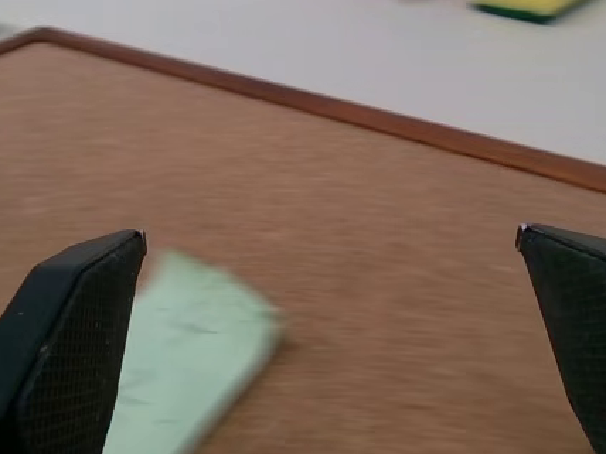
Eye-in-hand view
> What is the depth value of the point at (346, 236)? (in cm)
Looks like 19.7 centimetres.
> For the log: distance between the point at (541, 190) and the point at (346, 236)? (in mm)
roughly 82 millimetres
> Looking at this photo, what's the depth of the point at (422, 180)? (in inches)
That's 8.8 inches.
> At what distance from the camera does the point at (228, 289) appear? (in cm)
Its depth is about 17.6 centimetres.
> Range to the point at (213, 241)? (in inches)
Estimated at 7.7 inches.
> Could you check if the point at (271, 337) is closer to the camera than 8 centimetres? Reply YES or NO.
NO
